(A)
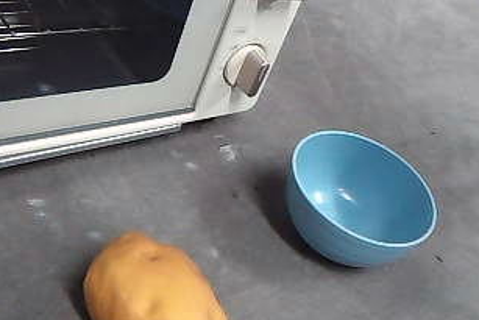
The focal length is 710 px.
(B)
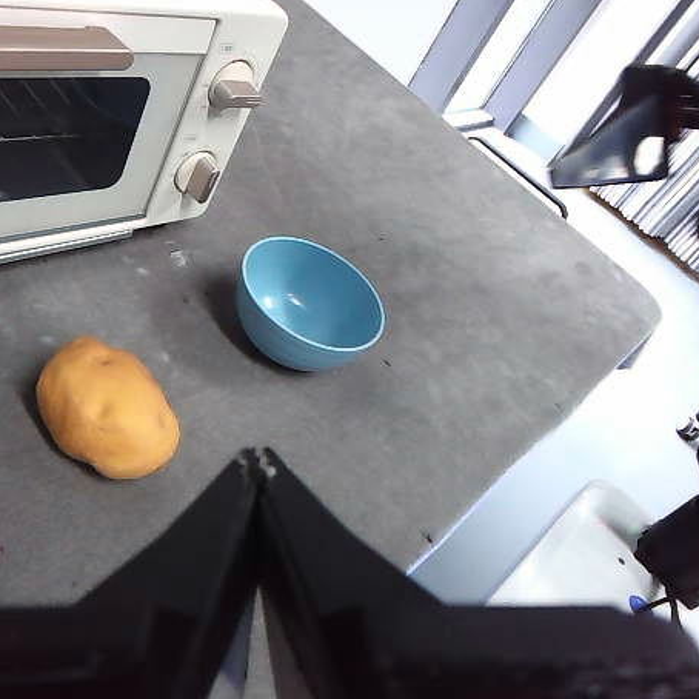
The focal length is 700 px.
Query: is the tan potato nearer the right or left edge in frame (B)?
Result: left
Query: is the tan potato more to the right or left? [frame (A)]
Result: left
